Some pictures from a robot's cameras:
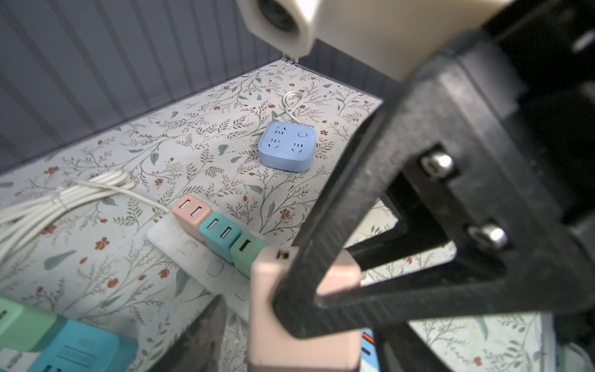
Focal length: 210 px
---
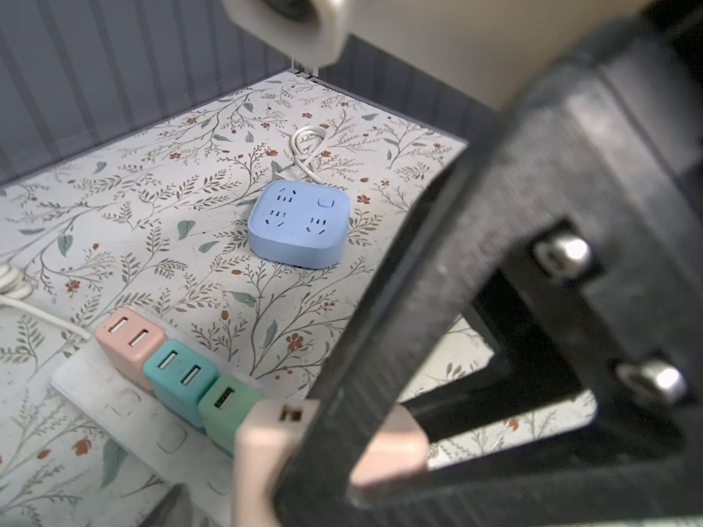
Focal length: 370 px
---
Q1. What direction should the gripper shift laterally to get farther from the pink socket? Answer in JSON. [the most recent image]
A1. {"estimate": "right"}

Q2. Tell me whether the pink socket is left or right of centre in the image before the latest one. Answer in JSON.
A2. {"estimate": "left"}

